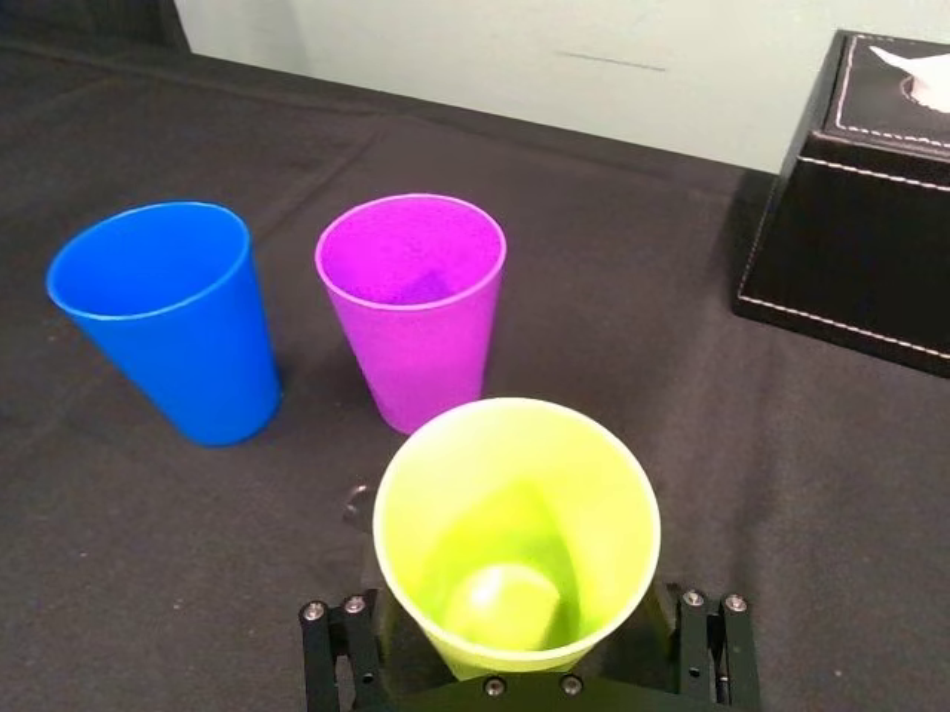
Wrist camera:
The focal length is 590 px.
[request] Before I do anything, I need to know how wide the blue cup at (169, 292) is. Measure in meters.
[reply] 0.060
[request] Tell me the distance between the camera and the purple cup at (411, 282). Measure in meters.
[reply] 0.243
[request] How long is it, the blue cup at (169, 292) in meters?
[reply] 0.091
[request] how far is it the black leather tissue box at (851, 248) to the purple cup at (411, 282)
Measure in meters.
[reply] 0.185
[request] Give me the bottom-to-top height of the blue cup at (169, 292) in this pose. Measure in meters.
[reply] 0.082
